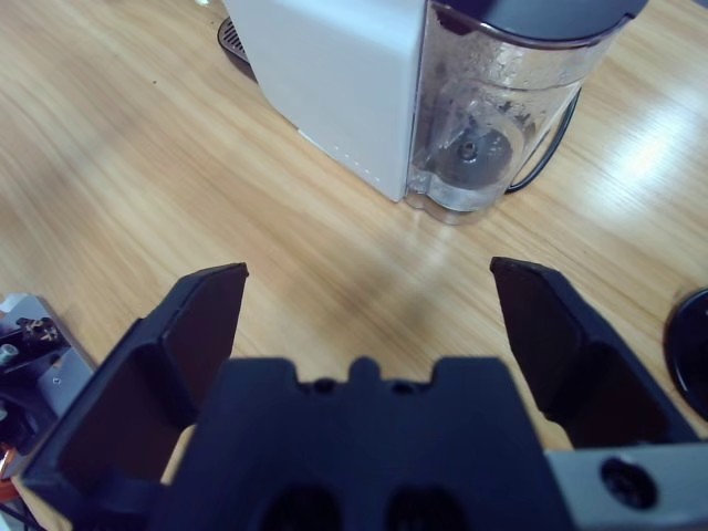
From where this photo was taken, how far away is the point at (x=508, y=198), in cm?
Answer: The depth is 28.8 centimetres.
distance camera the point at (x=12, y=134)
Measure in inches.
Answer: 13.3 inches or so.
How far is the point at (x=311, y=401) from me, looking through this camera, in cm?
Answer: 5.1 centimetres or so.
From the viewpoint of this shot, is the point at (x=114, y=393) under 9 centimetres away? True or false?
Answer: true
